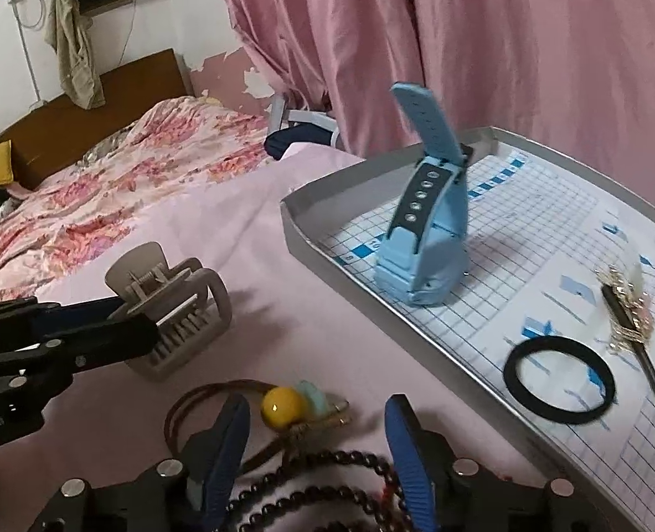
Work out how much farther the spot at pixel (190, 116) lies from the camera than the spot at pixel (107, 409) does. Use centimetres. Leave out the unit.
143.2

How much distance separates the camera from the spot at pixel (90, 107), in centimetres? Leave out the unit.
161.8

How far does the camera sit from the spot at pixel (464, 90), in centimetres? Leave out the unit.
61.6

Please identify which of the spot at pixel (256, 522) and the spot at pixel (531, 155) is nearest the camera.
spot at pixel (256, 522)

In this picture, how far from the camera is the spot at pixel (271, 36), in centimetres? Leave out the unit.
98.0

